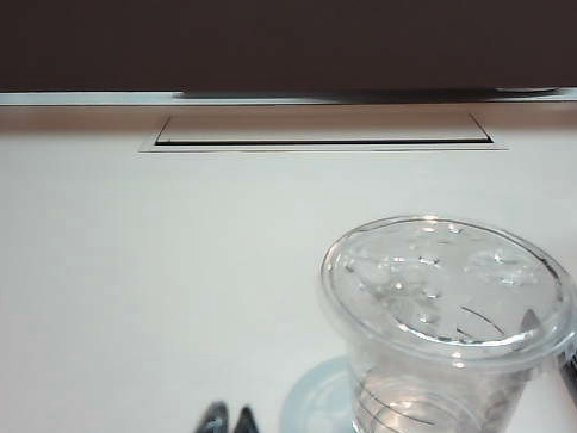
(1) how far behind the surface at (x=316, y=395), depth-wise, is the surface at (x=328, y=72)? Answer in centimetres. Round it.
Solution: Around 40 centimetres.
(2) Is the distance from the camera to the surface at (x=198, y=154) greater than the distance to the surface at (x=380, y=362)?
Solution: Yes.
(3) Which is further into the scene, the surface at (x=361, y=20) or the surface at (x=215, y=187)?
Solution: The surface at (x=361, y=20).
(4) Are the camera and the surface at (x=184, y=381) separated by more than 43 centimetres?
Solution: No.
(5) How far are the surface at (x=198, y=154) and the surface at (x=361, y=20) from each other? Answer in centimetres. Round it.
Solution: Around 26 centimetres.
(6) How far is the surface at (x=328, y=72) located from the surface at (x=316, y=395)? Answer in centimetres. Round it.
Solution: Around 49 centimetres.
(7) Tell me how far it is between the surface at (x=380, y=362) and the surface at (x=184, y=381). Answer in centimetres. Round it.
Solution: Around 15 centimetres.
